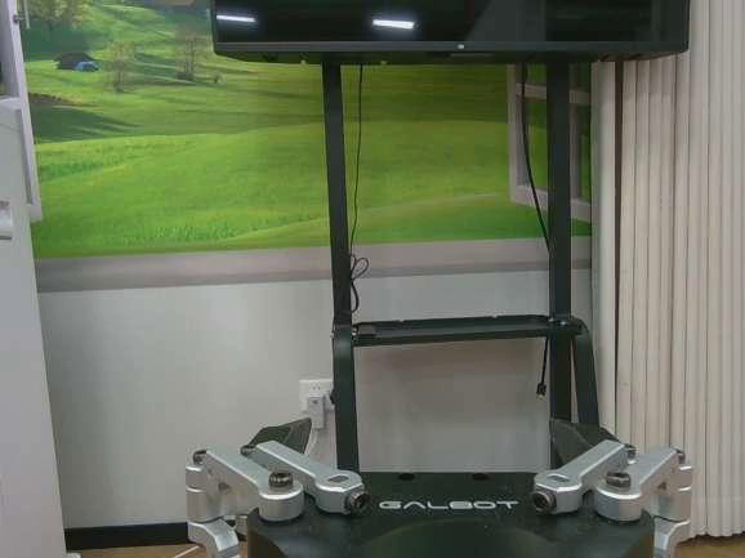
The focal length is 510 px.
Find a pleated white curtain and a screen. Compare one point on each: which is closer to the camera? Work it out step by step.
Pleated white curtain: at (670, 258), depth ≈ 119.1 cm
Screen: at (451, 26), depth ≈ 101.2 cm
Compare the depths: 101.2 < 119.1
Answer: screen
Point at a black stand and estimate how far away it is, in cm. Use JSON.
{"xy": [342, 258], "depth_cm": 115.5}
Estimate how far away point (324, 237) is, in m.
1.282
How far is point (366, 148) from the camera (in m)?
1.262
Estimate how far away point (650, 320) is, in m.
1.196
